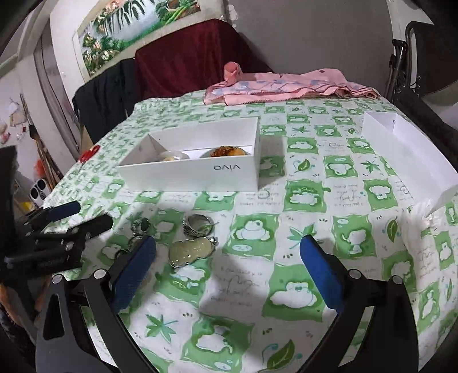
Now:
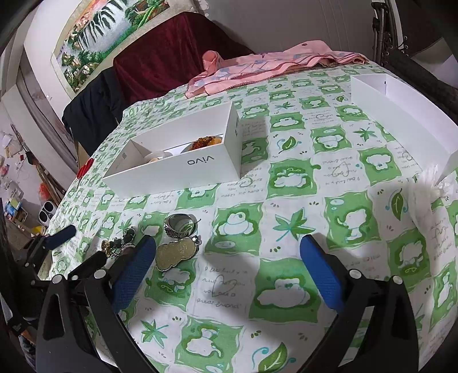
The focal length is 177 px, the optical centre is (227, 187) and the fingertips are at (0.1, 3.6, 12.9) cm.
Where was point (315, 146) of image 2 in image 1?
[327, 171]
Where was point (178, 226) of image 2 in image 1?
[195, 225]
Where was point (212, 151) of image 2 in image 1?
[240, 160]
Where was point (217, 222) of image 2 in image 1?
[235, 227]
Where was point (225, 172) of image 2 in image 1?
[245, 182]
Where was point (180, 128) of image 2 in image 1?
[201, 134]
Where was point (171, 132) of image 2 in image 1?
[191, 135]
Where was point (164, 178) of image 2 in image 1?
[184, 178]
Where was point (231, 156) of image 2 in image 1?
[255, 169]
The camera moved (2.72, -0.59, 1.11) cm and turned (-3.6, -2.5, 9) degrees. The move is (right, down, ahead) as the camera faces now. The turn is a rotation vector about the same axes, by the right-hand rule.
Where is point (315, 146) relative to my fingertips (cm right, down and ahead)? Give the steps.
Match in image 1: (327, 171)
Lens distortion: too large to triangulate
Depth ≈ 16.3 cm
Right of the camera ≈ 9.1 cm
Down from the camera ≈ -4.2 cm
Offset = (right, down, depth) − fingertips = (9.1, -4.2, 16.3) − (0.1, 3.6, 12.9) = (9.0, -7.8, 3.4) cm
Between the fingers? no
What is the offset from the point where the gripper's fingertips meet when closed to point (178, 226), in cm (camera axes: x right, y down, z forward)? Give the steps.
Match in image 1: (195, 225)
Lens distortion: small
Without the rotation = (195, 225) rotated by (3.6, 2.5, -9) degrees = (209, 217)
Disparity in x = 209 − 178 = 31 px
Pixels from centre = 209 − 227 = -18 px
Depth = (focal length × move right − pixels from centre × move ahead) / disparity = (177 × 2.72 − (-18) × 1.11) / 31 = (481.44 − (-19.98)) / 31 = 501.42 / 31 = 16.2 cm
Right of the camera ≈ -4.7 cm
Down from the camera ≈ 3.7 cm
Offset = (right, down, depth) − fingertips = (-4.7, 3.7, 16.2) − (0.1, 3.6, 12.9) = (-4.8, 0.1, 3.3) cm
Between the fingers? no
